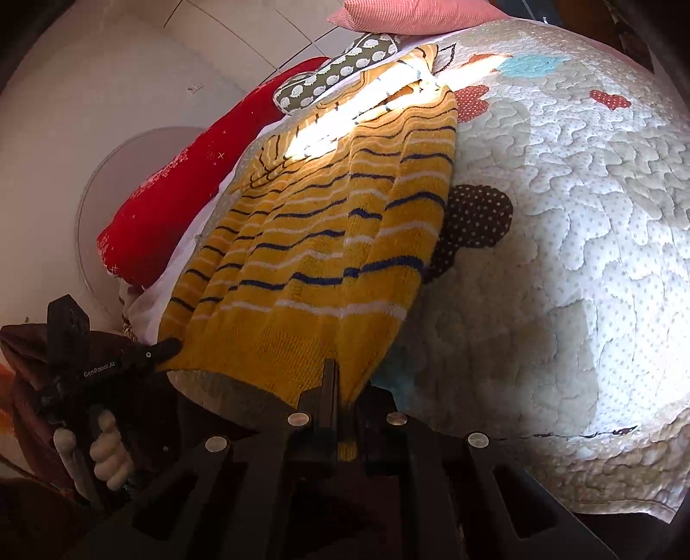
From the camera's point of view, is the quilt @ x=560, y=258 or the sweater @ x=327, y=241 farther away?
the sweater
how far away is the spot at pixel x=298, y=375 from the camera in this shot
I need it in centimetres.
13.8 centimetres
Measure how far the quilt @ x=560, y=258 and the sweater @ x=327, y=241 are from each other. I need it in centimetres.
14.3 centimetres
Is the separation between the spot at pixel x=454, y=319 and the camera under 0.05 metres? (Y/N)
N
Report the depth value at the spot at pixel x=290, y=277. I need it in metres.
0.183 metres
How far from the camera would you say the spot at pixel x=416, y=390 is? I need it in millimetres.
117 millimetres
